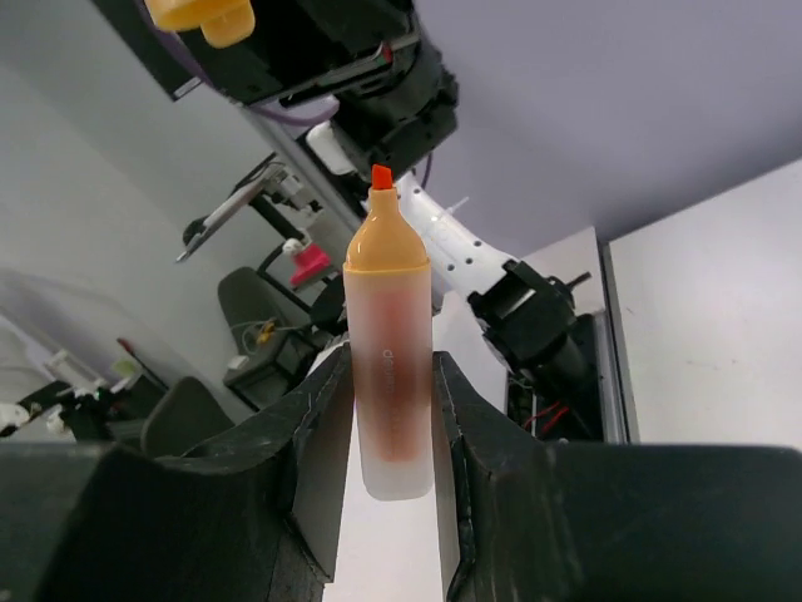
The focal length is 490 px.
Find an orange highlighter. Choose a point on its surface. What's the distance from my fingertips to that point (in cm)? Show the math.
Where the fingertips would meet: pixel (392, 360), depth ≈ 14.9 cm
Orange highlighter: pixel (385, 270), depth ≈ 12.8 cm
Ahead = object depth - fingertip depth = 12.8 - 14.9 = -2.1 cm
Right of the fingertips ≈ -0.1 cm
Down from the fingertips ≈ -2.6 cm
Straight-line distance = √(ahead² + right² + down²) = √((-2.1)² + (-0.1)² + (-2.6)²) = 3.3 cm
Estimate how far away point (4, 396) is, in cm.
80.7
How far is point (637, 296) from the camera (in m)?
0.562
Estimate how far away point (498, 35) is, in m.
0.593
